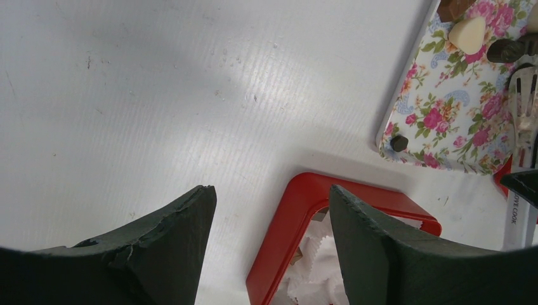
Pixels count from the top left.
Operator: Is the TCP nearer the red box @ [305, 197] or the tray @ [449, 111]?
Robot: closer: the red box
